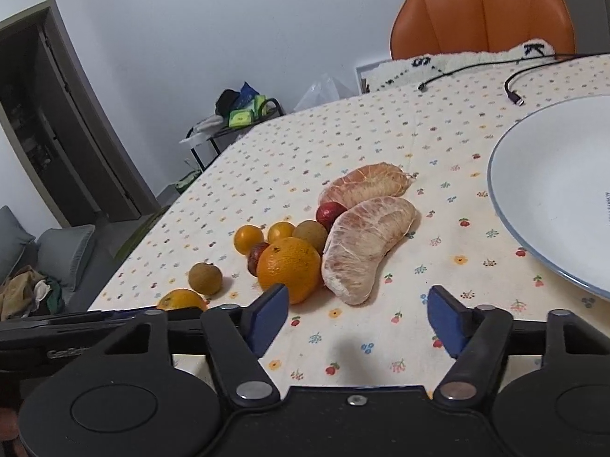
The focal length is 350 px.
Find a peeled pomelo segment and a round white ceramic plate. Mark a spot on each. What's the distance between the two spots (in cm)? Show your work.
Peeled pomelo segment: pixel (369, 228), depth ≈ 23.0 cm
Round white ceramic plate: pixel (606, 187), depth ≈ 19.2 cm
Difference in the image plane ≈ 16.3 cm
Depth difference = 23.0 - 19.2 = 3.8 cm
Straight-line distance = sqrt(difference in the image plane^2 + depth difference^2) = sqrt(16.3^2 + 3.8^2) = 16.7 cm
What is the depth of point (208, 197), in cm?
41.4
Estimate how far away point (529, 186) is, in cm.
20.3
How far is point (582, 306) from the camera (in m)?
0.144
